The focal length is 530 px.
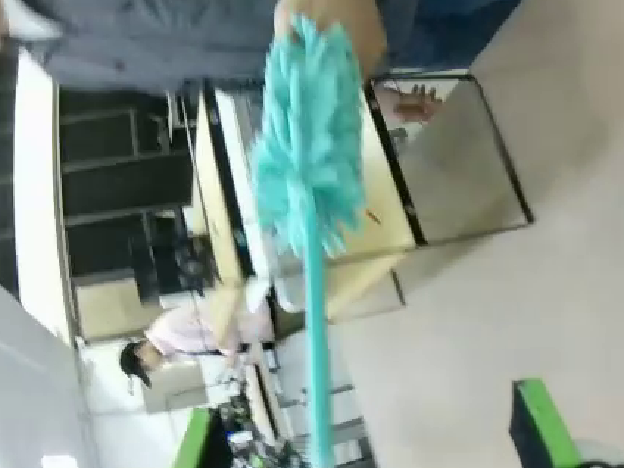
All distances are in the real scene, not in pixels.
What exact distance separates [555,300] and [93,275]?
6240mm

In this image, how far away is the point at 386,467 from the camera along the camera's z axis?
1171 millimetres

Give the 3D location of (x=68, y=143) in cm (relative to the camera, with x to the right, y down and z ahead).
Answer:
(-313.9, -115.8, 627.9)

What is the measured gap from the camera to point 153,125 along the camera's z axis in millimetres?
6708

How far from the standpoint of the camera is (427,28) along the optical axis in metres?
0.780

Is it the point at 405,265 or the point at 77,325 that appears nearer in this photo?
the point at 405,265

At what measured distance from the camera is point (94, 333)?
5884mm

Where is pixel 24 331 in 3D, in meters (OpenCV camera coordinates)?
(-2.516, 0.833, 4.110)

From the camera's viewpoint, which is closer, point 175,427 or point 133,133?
point 175,427

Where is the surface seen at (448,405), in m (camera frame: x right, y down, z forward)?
(0.225, 0.287, 0.835)

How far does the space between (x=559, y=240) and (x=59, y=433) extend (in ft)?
16.342

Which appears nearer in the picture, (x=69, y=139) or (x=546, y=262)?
(x=546, y=262)

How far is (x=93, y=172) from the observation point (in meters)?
6.323

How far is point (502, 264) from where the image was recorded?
2.110ft

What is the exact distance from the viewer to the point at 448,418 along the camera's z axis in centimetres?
84.4

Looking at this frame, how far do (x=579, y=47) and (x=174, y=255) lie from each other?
51.3 cm

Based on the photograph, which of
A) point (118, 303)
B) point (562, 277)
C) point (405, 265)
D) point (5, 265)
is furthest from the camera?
point (118, 303)

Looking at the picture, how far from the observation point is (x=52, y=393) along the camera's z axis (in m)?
4.482

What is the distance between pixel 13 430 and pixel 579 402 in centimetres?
381.7

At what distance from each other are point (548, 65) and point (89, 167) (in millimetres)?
6617

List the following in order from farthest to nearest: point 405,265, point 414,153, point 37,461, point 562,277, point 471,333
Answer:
point 37,461, point 405,265, point 414,153, point 471,333, point 562,277

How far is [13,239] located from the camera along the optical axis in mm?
5568

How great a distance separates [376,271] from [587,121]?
29.8 cm
